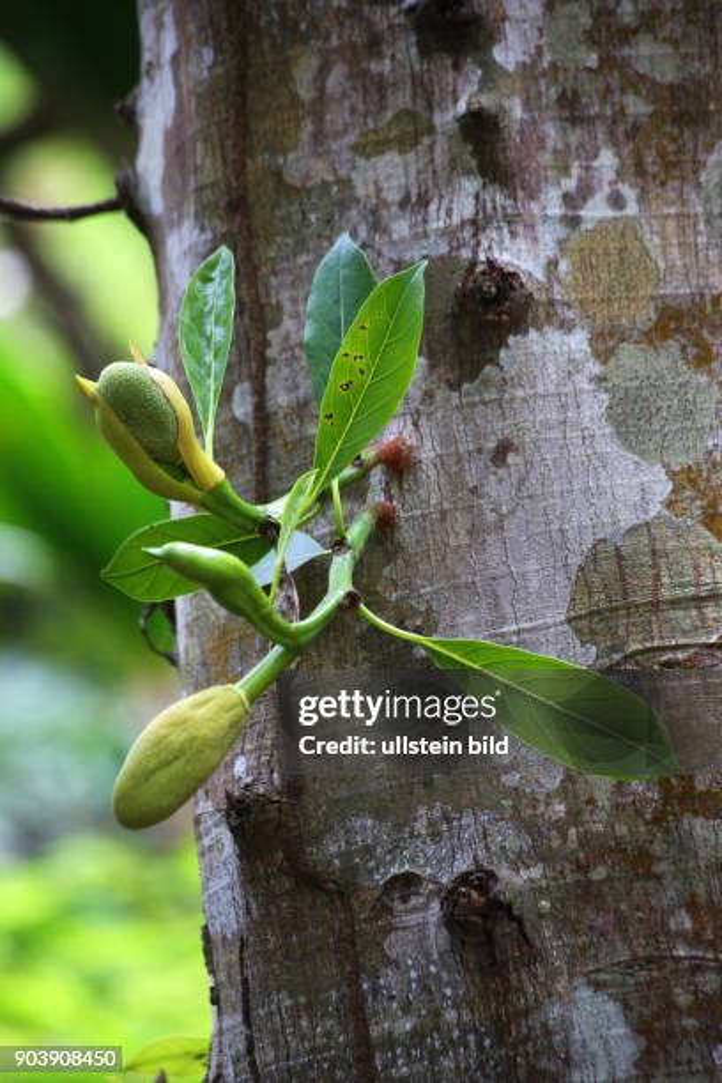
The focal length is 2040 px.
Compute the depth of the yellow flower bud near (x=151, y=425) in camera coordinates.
31.9 inches
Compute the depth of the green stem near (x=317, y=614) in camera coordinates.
31.7 inches
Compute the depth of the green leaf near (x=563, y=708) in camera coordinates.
32.3 inches
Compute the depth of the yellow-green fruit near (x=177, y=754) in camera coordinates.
29.1 inches
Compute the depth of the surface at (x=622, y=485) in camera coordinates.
35.6 inches
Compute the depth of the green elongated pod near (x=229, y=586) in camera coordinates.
29.5 inches
